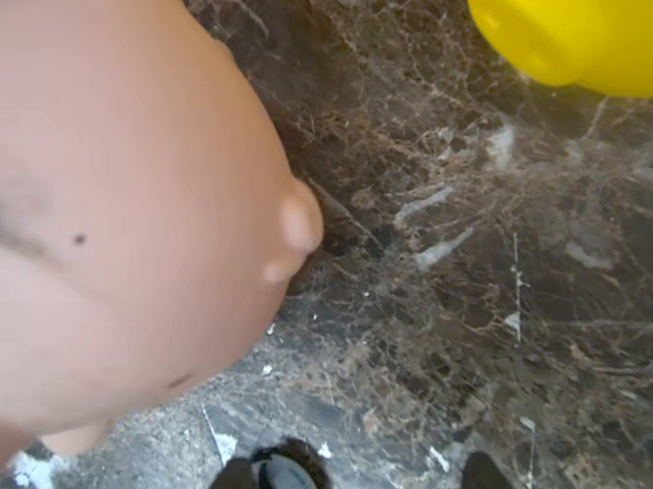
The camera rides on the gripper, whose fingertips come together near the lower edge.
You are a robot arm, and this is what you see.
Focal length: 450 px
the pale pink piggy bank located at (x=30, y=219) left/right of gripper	Left.
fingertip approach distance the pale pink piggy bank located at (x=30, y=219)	0.006 meters.
